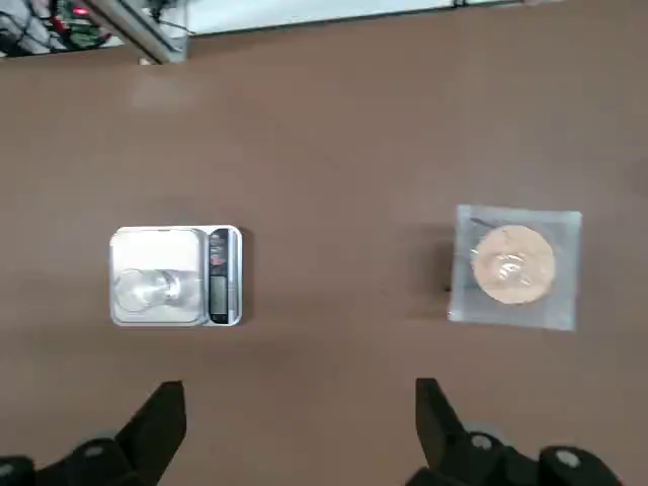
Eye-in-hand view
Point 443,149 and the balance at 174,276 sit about 426 mm from each other.
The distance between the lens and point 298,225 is 579 mm.
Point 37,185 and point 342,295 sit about 541 mm from each other.
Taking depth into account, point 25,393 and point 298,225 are 538 mm apart.
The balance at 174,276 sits 569 mm from the camera.
